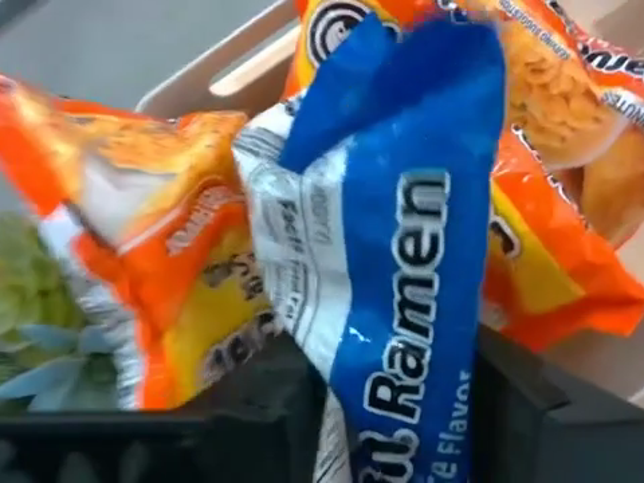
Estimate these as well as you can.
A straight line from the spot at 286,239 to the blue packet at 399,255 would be 0.021 m long.
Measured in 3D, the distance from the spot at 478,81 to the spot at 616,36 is 0.225 m.
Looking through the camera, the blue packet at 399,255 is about 0.067 m away.
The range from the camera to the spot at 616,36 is 0.221 m.
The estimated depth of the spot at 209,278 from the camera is 0.116 m.
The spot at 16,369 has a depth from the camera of 0.164 m.
